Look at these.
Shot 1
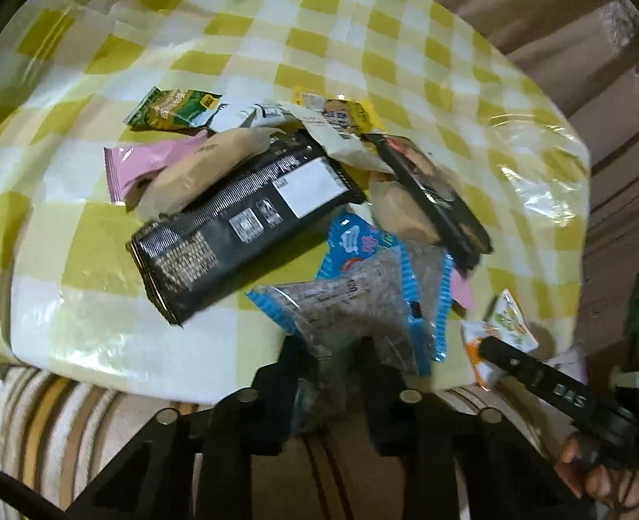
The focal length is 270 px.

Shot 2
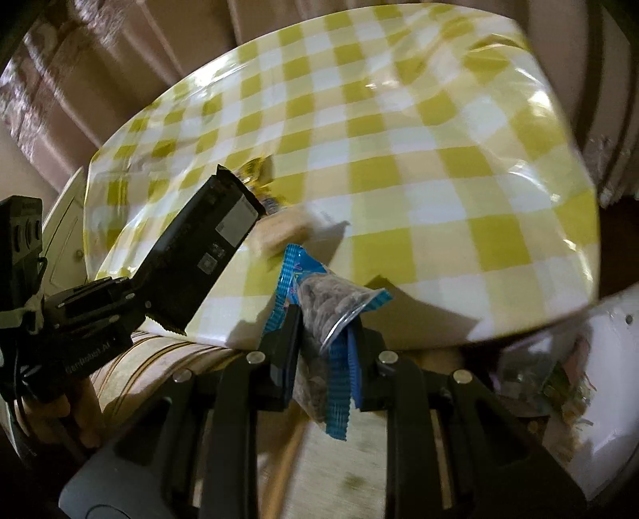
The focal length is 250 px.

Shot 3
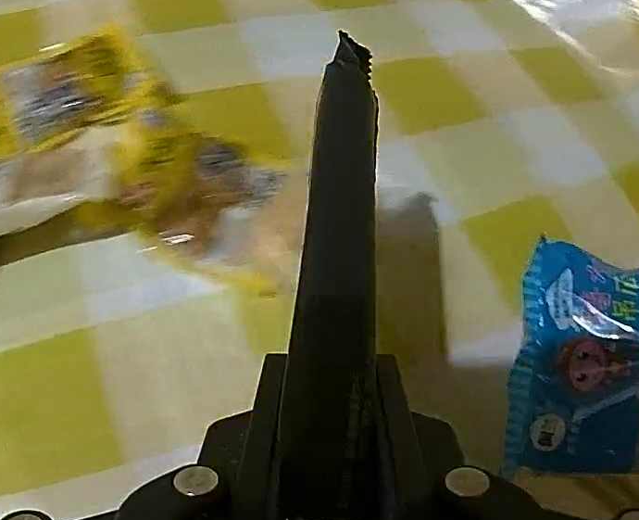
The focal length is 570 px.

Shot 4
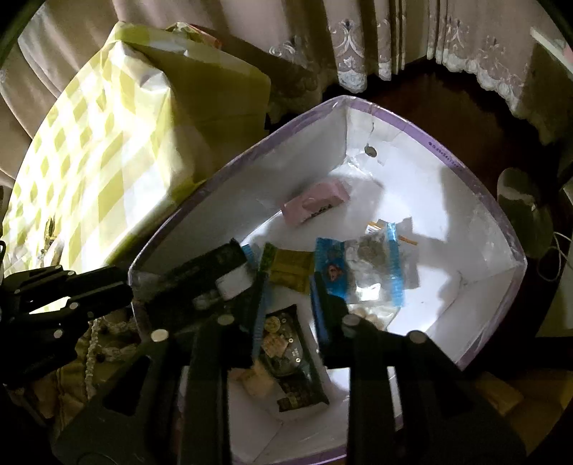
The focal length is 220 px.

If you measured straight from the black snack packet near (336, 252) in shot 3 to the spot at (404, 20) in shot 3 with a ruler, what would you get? 10.7 inches
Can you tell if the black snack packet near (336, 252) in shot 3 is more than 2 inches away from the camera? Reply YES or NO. YES
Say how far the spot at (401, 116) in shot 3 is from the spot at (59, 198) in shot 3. 6.9 inches
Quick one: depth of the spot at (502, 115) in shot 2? 7.7 inches
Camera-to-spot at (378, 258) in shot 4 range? 8.2 inches
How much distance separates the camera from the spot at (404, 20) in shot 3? 13.4 inches
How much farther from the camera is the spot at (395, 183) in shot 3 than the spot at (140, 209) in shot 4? 3.5 inches
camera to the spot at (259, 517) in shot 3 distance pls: 2.9 inches
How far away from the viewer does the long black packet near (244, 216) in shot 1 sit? 5.3 inches
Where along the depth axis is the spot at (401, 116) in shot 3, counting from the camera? 11.4 inches
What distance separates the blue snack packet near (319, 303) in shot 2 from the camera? 4.3 inches
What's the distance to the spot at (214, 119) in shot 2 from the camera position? 18.6 inches
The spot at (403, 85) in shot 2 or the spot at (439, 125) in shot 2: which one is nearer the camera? The spot at (439, 125) in shot 2
